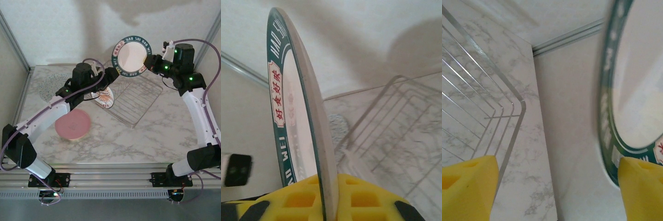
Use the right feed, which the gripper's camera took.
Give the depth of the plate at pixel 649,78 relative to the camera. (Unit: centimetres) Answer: Roughly 12.8 centimetres.
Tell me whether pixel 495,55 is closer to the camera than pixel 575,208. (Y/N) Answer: Y.
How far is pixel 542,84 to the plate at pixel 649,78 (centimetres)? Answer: Roughly 67.6 centimetres.
